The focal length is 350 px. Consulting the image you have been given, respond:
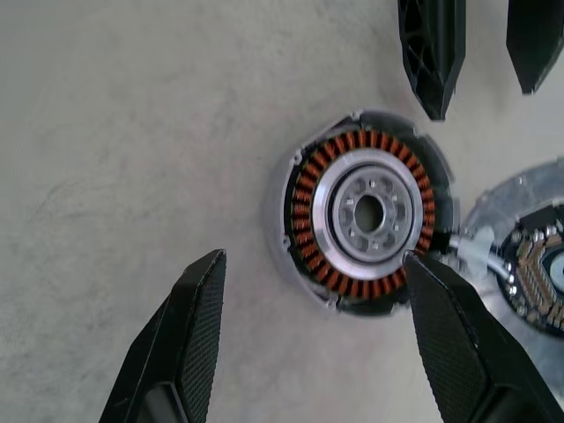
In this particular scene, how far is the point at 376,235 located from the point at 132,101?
0.126 metres

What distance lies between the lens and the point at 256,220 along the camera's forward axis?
167 millimetres

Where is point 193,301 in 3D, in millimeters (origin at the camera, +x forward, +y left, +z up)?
(75, 18, -20)

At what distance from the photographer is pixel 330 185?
15.4cm

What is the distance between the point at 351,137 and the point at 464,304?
10.0 cm

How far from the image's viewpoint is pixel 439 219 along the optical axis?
17.7 cm

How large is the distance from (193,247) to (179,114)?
61 mm

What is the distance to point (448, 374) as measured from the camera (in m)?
0.075

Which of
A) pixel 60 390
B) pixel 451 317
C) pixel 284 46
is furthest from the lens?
pixel 284 46

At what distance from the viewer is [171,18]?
158mm

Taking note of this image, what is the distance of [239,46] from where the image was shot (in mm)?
168

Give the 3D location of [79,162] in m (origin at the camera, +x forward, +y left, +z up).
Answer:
(0.142, 0.082, 0.020)

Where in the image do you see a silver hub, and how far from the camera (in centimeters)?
[365, 211], 16.8 centimeters

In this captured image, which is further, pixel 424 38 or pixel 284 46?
pixel 284 46

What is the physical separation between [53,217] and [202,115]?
0.076 meters

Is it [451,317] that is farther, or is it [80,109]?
[80,109]

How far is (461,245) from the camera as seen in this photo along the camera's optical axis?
166 millimetres

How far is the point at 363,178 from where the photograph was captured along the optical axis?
0.160 m
